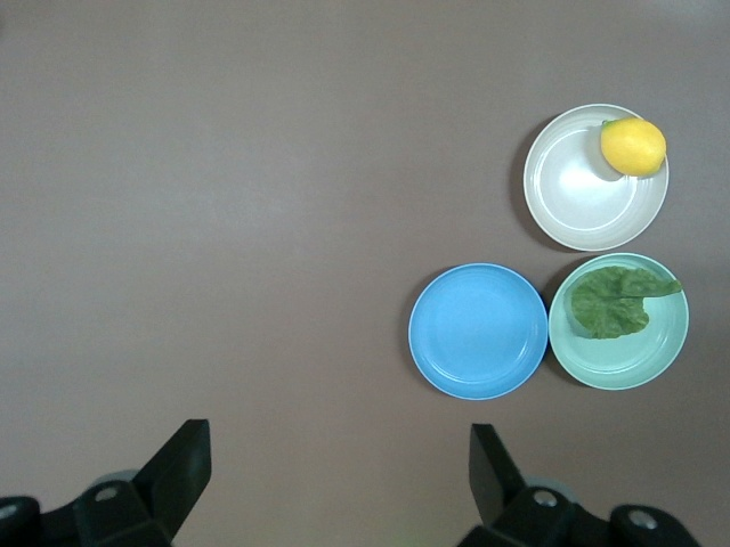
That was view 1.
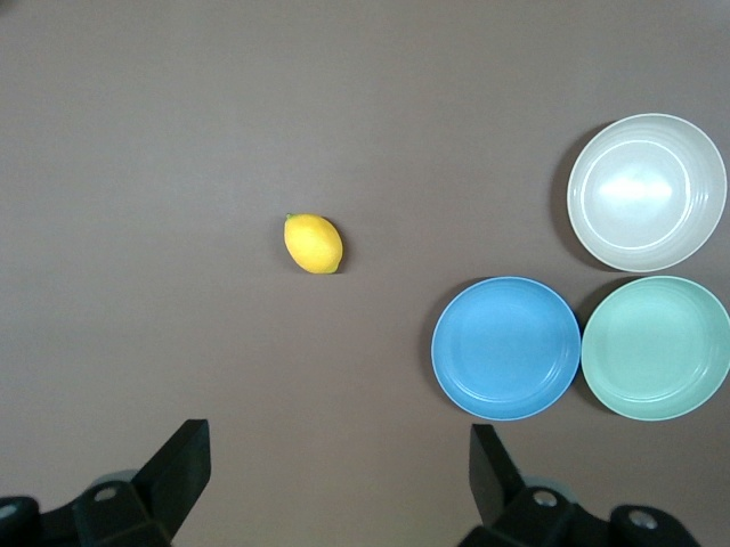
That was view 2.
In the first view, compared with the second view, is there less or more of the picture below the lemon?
More.

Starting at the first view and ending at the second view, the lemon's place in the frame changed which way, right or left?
Left.

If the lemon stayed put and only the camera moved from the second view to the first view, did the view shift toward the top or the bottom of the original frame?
The bottom.

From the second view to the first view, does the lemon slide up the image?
Yes.

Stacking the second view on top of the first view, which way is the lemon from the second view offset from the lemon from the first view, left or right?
Left.

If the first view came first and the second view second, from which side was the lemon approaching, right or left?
Right.

